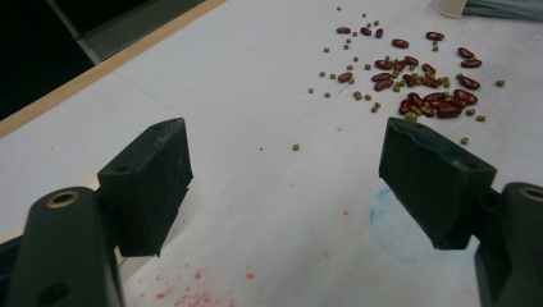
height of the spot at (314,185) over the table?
about 0.0 in
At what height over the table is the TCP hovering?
about 3.3 in
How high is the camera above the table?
about 6.4 in
